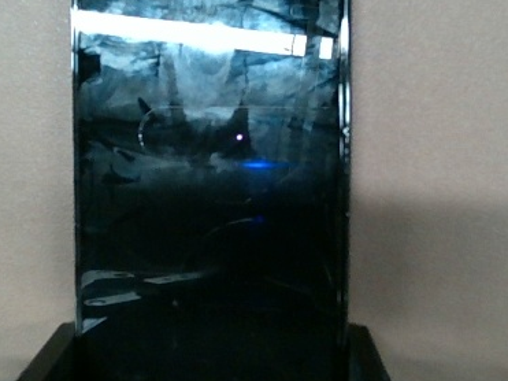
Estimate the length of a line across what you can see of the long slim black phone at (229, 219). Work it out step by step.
True span ~ 7.0 cm
Edges: (75, 219), (347, 219)
Span in pixels = 347 - 75 = 272 px
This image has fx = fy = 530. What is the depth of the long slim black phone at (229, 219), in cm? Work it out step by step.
Distance from the camera = focal length * true span / span in pixels = 530 * 7.0 / 272 = 13.6 cm
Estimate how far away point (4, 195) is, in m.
0.150
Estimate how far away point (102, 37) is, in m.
0.135
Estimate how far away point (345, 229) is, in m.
0.134
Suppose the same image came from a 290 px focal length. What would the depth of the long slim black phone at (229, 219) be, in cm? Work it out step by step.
Distance from the camera = focal length * true span / span in pixels = 290 * 7.0 / 272 = 7.5 cm
